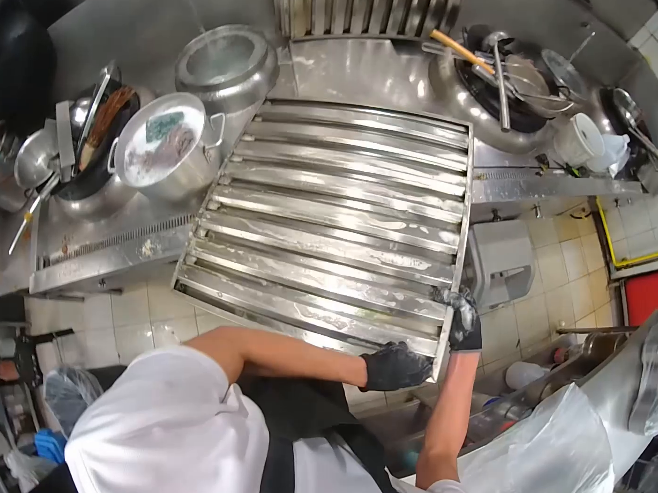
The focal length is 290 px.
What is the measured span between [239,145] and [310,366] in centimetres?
65.1

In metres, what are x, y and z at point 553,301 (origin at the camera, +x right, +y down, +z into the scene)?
(1.572, 0.366, 1.544)

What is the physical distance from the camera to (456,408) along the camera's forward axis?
16.36 inches

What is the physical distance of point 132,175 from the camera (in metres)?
0.590

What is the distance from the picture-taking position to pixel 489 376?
1.363 m

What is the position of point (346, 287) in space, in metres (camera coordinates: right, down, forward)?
(0.033, 0.081, 0.562)

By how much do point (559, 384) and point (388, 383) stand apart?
1.072m

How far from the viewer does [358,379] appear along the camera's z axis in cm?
44.1

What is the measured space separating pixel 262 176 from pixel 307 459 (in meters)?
0.642

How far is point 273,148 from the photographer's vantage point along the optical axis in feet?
2.423

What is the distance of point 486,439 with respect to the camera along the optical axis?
25.53 inches

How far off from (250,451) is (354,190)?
1.851 feet

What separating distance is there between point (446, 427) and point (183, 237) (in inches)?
29.89

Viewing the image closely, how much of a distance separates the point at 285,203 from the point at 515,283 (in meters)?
1.197

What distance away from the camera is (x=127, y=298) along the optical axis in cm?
146.1

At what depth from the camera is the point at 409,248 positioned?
574mm

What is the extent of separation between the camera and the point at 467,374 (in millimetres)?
449

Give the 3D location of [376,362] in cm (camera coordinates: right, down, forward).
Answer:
(7.9, 19.3, 45.0)
